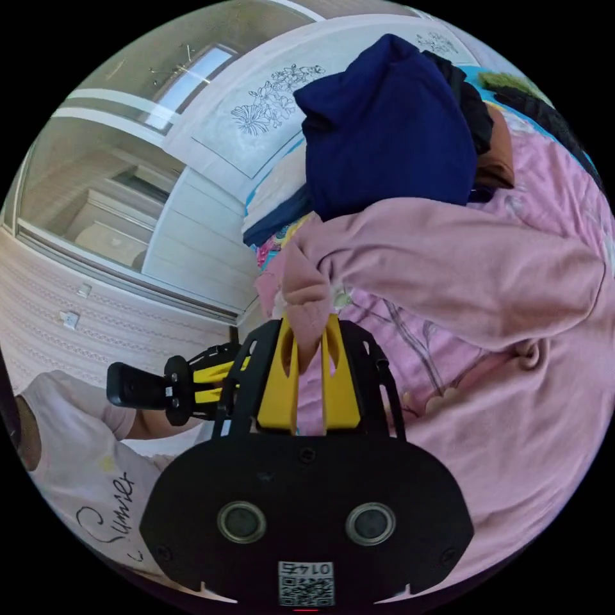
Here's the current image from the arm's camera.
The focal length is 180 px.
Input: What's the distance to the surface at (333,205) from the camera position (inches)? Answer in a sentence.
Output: The surface at (333,205) has a depth from the camera of 8.9 inches.
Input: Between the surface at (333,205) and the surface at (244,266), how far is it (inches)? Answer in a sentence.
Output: The Euclidean distance from the surface at (244,266) to the surface at (333,205) measures 43.3 inches.
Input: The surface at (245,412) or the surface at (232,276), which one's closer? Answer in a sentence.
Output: The surface at (232,276) and the surface at (245,412) differ in depth, and the closer of them is the surface at (245,412).
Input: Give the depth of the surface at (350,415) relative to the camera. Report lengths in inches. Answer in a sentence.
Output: In this image, the depth of the surface at (350,415) is roughly 2.4 inches.
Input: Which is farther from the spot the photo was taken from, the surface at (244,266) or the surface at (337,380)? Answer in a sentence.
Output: Of the surface at (244,266) and the surface at (337,380), the one farther from the camera is the surface at (244,266).
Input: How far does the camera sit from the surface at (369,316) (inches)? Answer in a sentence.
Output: The surface at (369,316) lies at roughly 8.0 inches from the camera.
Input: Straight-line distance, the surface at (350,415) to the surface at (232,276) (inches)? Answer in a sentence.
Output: The surface at (350,415) and the surface at (232,276) are 53.3 inches apart.
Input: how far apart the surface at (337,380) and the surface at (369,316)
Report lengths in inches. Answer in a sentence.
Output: The surface at (337,380) and the surface at (369,316) sit about 5.7 inches from each other.
